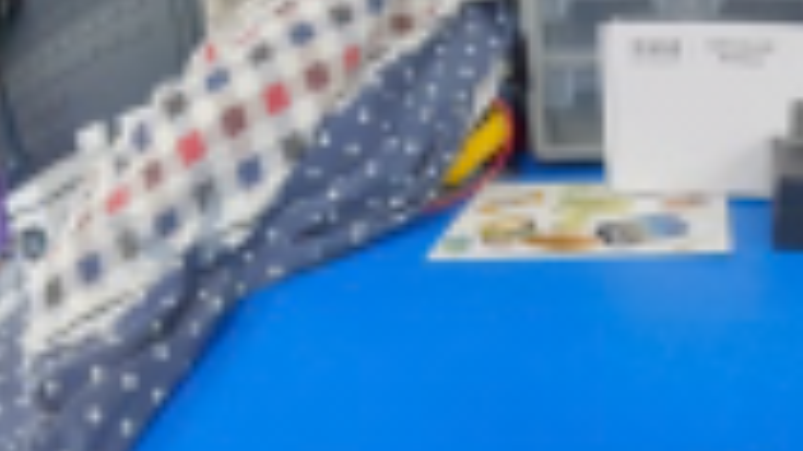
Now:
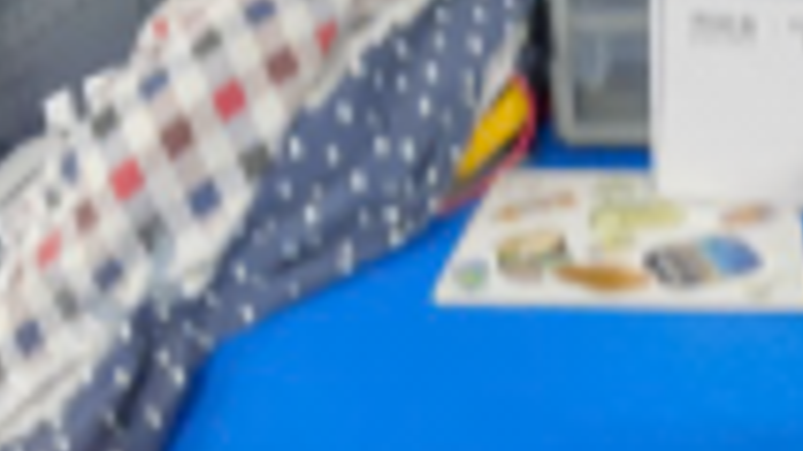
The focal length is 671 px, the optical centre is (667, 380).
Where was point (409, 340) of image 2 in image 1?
[404, 295]
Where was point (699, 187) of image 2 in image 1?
[644, 184]
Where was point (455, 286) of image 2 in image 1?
[444, 250]
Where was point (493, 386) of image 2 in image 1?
[469, 306]
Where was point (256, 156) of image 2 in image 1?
[293, 143]
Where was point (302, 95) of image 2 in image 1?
[331, 100]
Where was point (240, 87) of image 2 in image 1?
[285, 89]
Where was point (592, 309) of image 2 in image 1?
[550, 263]
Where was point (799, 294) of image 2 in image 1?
[716, 245]
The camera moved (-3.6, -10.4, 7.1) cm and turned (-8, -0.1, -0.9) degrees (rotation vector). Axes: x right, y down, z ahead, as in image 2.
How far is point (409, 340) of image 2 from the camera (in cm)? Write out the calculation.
Same point in image 1: (404, 295)
Lens distortion: too large to triangulate
Depth ~ 33.8 cm
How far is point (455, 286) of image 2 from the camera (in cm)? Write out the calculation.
Same point in image 1: (444, 250)
Lens distortion: too large to triangulate
Depth ~ 37.1 cm
